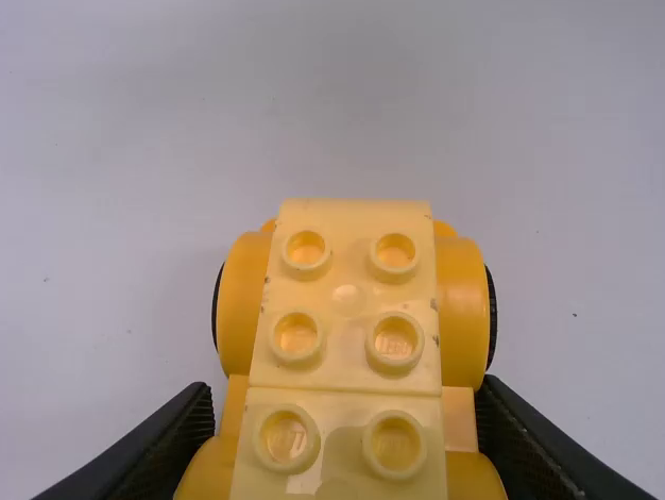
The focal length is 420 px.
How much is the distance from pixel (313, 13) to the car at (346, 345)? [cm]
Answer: about 19.3 cm
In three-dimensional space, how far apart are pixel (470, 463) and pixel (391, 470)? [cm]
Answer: about 2.1 cm
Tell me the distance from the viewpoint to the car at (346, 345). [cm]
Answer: about 7.0 cm
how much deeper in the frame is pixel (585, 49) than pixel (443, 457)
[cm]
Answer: about 12.2 cm
